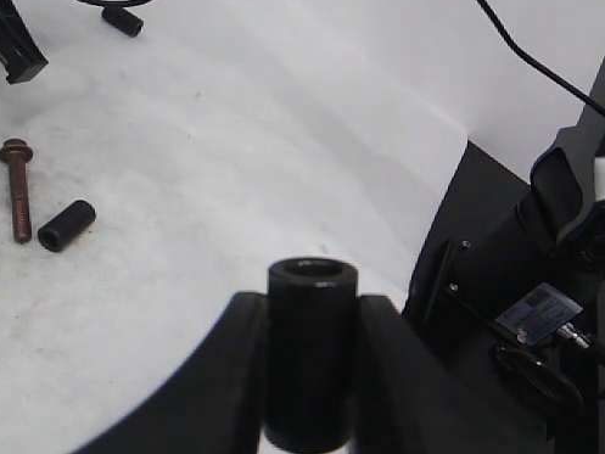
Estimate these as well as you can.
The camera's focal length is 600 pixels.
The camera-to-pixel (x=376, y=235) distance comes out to 53.1 cm.
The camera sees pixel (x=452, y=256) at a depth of 55.9 cm.
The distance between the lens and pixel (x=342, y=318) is 11.0 cm.
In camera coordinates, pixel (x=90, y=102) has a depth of 46.3 cm.
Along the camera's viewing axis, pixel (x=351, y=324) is 11.2 cm out.
